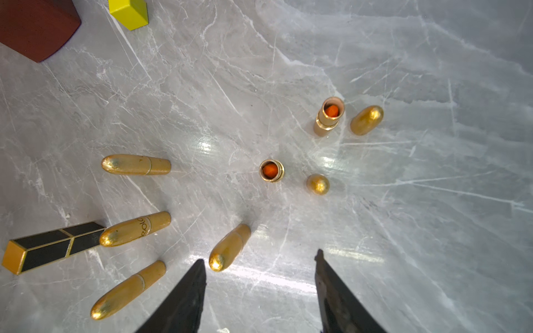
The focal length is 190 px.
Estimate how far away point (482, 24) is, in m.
0.17
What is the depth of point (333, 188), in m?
0.19
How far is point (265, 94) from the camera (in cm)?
21.1
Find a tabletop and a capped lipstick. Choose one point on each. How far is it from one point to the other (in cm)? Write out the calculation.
Tabletop: pixel (418, 245), depth ≈ 17.4 cm
Capped lipstick: pixel (229, 246), depth ≈ 15.1 cm
Gap in the image plane ≈ 17.3 cm
Depth gap = 17.4 − 15.1 = 2.3 cm
Total distance = √(gap in the image plane² + depth gap²) = √(17.3² + 2.3²) = 17.5 cm
